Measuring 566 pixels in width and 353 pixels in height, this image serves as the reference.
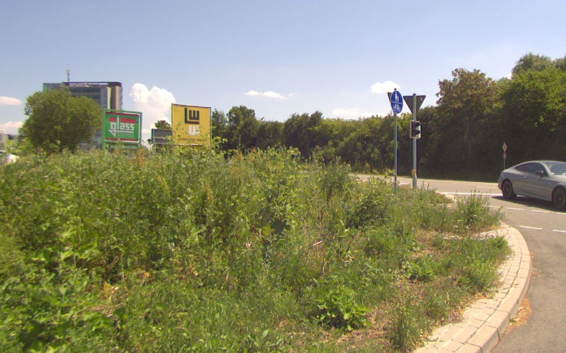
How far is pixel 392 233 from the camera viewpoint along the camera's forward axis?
20.7ft

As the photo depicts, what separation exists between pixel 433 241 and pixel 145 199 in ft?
16.3

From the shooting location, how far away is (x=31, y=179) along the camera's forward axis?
16.6ft

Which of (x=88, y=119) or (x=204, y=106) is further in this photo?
(x=88, y=119)

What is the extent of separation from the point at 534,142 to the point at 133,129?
33.1m

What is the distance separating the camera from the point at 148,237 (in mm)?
5885

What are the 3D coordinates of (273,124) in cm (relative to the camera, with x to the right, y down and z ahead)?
(-141, -777, 6937)

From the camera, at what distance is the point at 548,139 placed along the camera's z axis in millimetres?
37067

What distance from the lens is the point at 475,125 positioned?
40.3 m

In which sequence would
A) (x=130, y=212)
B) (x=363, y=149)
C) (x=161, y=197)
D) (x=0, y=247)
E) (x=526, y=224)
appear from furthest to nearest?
1. (x=363, y=149)
2. (x=526, y=224)
3. (x=161, y=197)
4. (x=130, y=212)
5. (x=0, y=247)

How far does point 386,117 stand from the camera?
52.1 metres

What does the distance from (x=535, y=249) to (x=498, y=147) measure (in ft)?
118

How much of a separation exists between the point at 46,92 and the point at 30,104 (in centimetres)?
229

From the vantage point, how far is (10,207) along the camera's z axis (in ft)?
16.5

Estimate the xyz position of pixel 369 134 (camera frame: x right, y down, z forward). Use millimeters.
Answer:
(10560, -4940, 52823)

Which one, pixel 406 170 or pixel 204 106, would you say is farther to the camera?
pixel 406 170

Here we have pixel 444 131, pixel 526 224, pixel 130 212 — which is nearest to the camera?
pixel 130 212

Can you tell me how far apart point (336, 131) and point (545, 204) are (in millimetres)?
44623

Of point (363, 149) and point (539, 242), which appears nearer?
point (539, 242)

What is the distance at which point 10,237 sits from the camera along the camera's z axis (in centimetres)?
437

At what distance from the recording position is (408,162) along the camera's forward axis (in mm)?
47747

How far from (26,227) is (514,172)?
15.4 metres

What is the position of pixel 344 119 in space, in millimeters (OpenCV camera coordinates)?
(8916, -7966, 63001)
